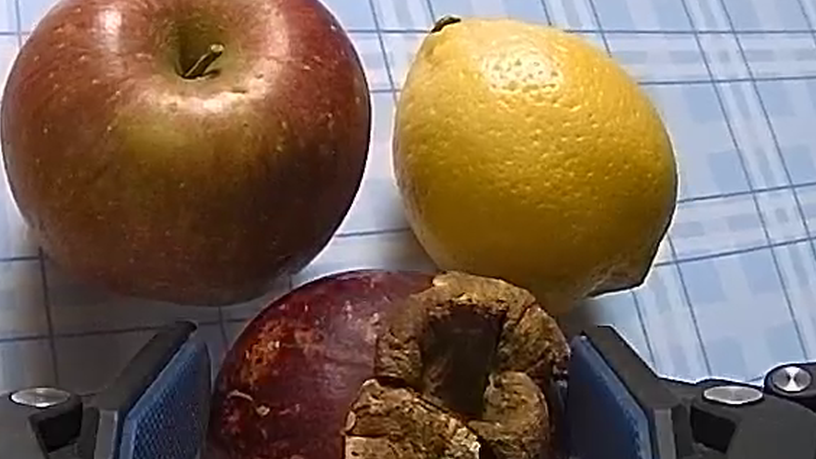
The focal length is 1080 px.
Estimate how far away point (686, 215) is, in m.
0.27
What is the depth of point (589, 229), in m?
0.20
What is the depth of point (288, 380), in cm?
13.5
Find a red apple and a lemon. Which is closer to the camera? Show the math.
Red apple: at (185, 107), depth ≈ 16.2 cm
Lemon: at (531, 152), depth ≈ 19.7 cm
Comparison: 16.2 < 19.7
Closer: red apple
